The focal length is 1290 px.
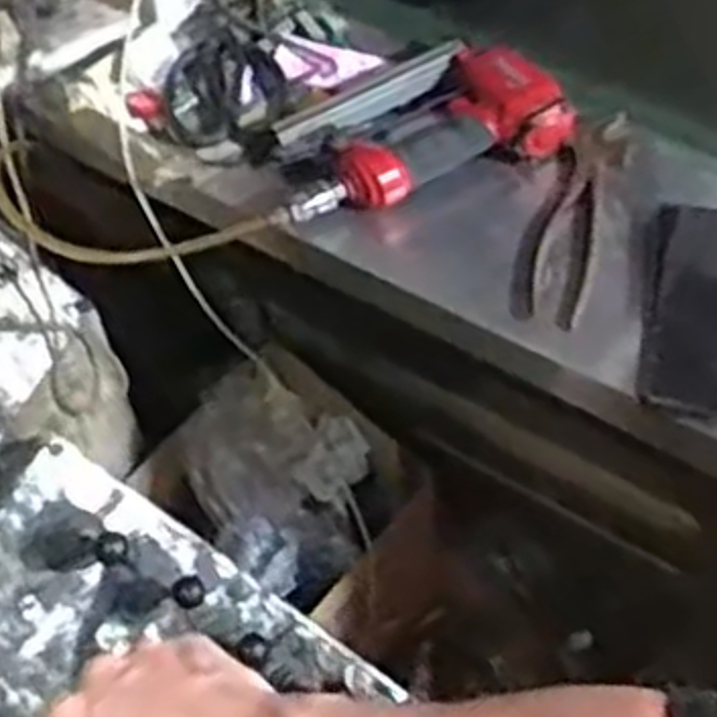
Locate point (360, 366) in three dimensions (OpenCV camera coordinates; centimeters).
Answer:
(0.2, 0.8, 126.7)

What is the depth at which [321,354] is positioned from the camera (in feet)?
4.203

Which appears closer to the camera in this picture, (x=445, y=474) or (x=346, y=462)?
(x=346, y=462)

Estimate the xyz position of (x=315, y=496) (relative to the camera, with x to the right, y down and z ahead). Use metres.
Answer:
(-0.037, 0.121, 1.141)

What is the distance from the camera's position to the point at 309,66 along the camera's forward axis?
89.7cm

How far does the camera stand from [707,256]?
0.784 metres

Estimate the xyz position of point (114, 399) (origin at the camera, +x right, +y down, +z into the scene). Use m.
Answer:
(-0.197, 0.032, 1.048)

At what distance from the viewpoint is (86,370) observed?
3.300ft

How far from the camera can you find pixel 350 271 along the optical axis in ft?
2.776

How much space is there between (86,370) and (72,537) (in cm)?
26.3

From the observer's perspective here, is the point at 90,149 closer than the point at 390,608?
Yes

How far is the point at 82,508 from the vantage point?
0.773 m

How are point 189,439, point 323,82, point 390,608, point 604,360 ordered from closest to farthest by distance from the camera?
point 604,360 < point 323,82 < point 189,439 < point 390,608

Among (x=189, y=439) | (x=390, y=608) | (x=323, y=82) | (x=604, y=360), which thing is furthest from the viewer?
(x=390, y=608)

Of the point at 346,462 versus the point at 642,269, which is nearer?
the point at 642,269

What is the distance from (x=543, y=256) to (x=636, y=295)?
2.58 inches

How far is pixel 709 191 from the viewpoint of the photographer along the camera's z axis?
81.4 centimetres

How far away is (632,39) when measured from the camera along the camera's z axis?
96.5 centimetres

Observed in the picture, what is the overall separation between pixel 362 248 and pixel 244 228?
86 millimetres

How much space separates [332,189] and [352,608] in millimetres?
423

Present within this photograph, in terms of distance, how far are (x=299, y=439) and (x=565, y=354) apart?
41.8cm

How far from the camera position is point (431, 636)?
1244 millimetres

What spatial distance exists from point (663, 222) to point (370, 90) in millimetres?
220
